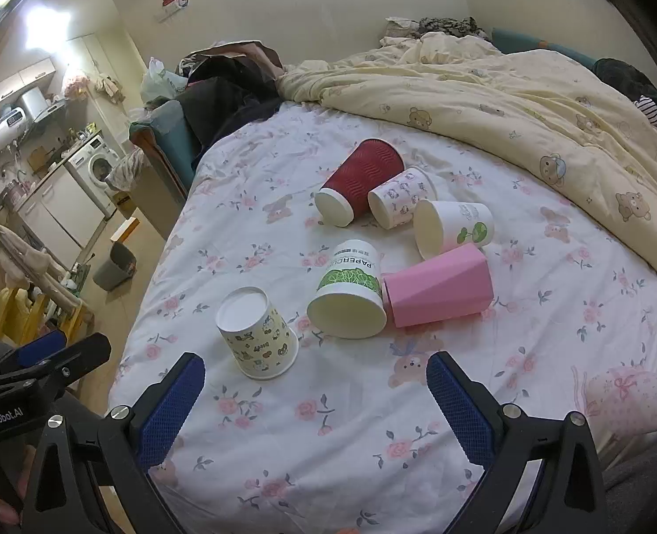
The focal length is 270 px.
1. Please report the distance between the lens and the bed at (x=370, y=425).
7.7 inches, roughly.
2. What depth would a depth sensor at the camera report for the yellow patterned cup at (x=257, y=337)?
I'd say 8.6 inches.
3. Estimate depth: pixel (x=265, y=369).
Looks like 9.5 inches.
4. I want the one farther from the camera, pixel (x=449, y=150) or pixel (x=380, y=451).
That's pixel (x=449, y=150).
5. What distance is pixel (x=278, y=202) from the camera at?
Somewhere near 17.5 inches.
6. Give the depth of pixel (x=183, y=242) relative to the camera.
16.1 inches, roughly.
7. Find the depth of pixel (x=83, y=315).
About 41.8 inches from the camera.
